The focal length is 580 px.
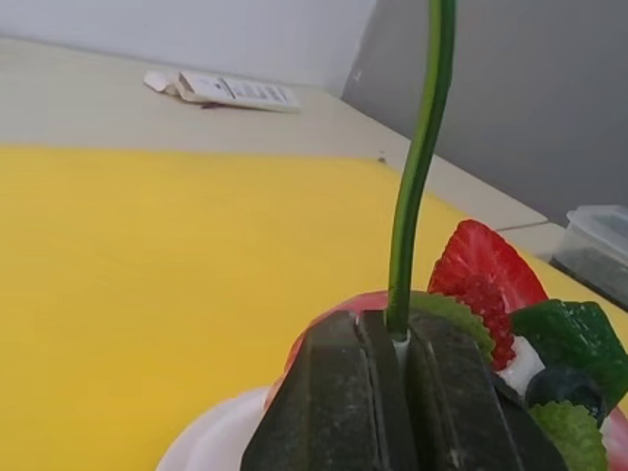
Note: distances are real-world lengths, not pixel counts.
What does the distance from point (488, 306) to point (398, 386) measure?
2.32 inches

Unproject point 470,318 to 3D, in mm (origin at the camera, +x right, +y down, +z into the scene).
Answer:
(30, 16, 112)

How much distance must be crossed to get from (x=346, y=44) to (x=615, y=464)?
2.560 feet

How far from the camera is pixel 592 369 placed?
110 millimetres

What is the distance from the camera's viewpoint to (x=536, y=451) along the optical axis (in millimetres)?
60

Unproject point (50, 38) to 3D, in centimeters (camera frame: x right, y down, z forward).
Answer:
(-24.1, -18.0, 55.0)

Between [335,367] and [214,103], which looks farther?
[214,103]

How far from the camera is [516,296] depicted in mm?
127

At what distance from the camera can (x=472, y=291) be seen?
12.3 cm

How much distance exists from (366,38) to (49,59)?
45.5cm

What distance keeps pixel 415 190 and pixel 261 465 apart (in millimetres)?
45

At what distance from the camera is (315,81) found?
822 mm

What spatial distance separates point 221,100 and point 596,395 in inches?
19.81

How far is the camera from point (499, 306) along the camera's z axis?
0.393 ft

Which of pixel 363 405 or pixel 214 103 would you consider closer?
pixel 363 405

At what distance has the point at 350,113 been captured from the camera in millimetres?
784

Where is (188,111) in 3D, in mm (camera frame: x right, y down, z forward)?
(-112, -109, 526)

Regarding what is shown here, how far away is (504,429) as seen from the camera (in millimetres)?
61

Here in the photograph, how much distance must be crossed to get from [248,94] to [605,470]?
0.552 m

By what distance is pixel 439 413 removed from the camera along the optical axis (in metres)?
0.062
